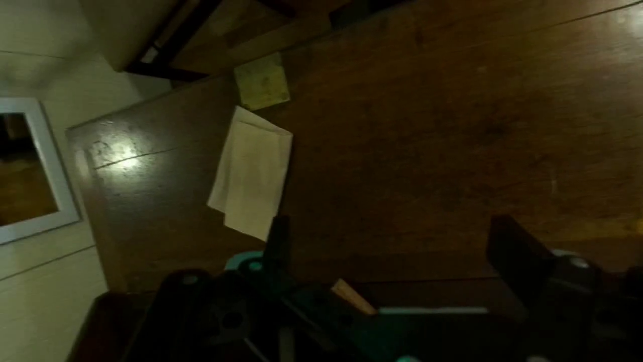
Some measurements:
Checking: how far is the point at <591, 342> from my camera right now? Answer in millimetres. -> 79 millimetres
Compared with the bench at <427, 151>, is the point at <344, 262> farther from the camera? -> yes
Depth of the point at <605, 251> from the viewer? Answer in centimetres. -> 39.0 centimetres
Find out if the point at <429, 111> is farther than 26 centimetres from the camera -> yes
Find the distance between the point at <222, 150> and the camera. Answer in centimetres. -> 56.0 centimetres
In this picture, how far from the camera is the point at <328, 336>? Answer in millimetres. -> 80 millimetres
